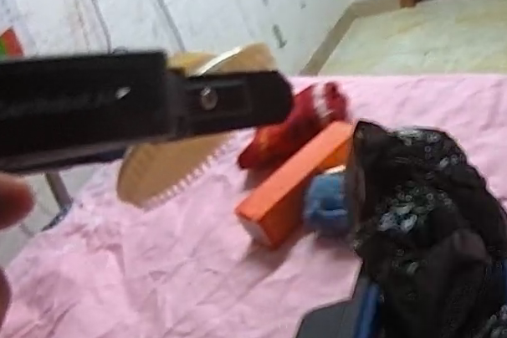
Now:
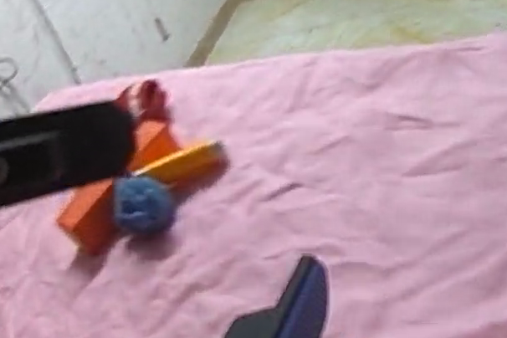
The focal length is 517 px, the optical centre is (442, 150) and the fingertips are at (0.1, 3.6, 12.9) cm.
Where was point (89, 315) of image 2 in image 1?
[270, 308]
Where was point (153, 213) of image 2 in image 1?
[349, 213]
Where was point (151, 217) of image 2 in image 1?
[348, 217]
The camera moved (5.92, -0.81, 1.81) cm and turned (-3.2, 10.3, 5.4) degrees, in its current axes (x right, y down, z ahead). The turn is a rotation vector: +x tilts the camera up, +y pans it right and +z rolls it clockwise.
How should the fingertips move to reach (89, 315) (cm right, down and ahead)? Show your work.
In image 1: (270, 308)
Lens distortion: too large to triangulate
Depth ≈ 20.6 cm
Right of the camera ≈ -17.9 cm
Down from the camera ≈ 8.4 cm
Offset = (right, down, depth) - fingertips = (-17.9, 8.4, 20.6) - (0.1, 3.6, 12.9) = (-18.0, 4.8, 7.7) cm
Between the fingers? no
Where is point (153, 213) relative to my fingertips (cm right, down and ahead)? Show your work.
In image 1: (349, 213)
Lens distortion: too large to triangulate
Depth ≈ 23.2 cm
Right of the camera ≈ -14.7 cm
Down from the camera ≈ 3.2 cm
Offset = (right, down, depth) - fingertips = (-14.7, 3.2, 23.2) - (0.1, 3.6, 12.9) = (-14.8, -0.4, 10.3) cm
Between the fingers? no
